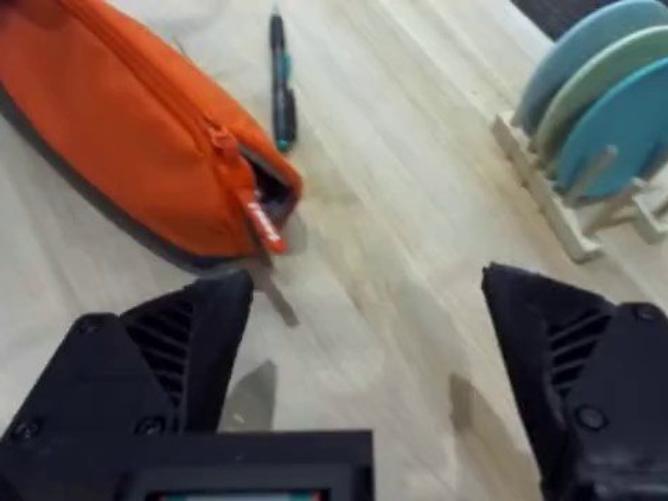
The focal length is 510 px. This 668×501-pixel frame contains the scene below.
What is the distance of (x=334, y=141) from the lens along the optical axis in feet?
1.19

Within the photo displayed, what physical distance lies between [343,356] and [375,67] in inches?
9.55

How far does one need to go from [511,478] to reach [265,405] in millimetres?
135

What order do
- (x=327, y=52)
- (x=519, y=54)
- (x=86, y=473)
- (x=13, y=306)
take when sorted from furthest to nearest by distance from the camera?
(x=519, y=54), (x=327, y=52), (x=13, y=306), (x=86, y=473)

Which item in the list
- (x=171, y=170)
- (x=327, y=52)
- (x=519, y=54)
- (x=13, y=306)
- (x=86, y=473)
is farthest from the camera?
(x=519, y=54)

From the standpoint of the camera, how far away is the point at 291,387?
0.27 meters

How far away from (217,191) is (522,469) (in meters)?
0.21

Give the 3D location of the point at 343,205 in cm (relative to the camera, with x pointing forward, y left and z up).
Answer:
(33.6, -0.6, 3.0)

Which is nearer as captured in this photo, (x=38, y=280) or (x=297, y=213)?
(x=38, y=280)

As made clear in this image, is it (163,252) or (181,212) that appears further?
(163,252)

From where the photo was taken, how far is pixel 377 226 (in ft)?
1.09

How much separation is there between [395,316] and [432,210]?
85mm

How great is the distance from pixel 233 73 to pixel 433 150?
159mm

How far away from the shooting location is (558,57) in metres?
0.31

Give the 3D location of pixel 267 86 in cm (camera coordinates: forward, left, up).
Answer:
(37.9, 4.9, 12.2)

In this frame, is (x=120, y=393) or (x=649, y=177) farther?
(x=649, y=177)

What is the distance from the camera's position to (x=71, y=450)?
107mm

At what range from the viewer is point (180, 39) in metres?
0.39

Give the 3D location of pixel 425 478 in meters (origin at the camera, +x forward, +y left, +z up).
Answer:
(0.260, -0.047, -0.117)

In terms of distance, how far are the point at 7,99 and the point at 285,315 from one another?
231 millimetres

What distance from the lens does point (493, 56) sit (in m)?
0.44

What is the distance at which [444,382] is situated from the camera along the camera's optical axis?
286 millimetres

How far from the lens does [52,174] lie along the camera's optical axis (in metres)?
0.32
